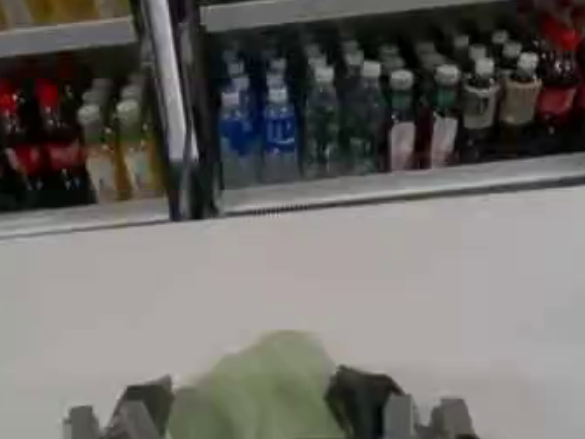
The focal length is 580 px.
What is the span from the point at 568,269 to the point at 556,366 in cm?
6.6

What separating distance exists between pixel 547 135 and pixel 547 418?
100.9cm

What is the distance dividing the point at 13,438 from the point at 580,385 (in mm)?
221

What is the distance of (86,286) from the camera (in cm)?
28.0

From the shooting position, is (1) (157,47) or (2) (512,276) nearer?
(2) (512,276)

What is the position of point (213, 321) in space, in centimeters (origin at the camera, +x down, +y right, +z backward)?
(4.7, -3.7, -25.9)

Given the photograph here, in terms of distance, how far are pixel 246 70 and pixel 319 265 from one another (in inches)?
35.88

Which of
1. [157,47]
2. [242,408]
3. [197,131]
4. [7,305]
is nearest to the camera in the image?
[242,408]

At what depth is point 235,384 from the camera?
0.730 feet

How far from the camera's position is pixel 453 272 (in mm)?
285

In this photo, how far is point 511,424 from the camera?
214mm

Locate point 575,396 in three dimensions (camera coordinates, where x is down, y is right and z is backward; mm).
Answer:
(68, 108, -224)

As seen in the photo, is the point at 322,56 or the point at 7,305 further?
the point at 322,56

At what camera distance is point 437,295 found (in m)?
0.27

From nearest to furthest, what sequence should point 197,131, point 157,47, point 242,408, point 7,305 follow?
point 242,408, point 7,305, point 157,47, point 197,131

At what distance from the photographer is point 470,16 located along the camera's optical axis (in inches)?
48.07

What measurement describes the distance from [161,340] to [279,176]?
0.84 meters

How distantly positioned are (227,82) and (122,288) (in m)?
0.86

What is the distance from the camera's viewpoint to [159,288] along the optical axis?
27.8cm

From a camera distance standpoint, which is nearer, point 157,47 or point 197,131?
point 157,47

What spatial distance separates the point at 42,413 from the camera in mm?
217

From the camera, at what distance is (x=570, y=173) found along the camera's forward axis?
3.447 feet

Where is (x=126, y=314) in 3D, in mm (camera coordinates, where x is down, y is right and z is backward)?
(45, -78, -263)
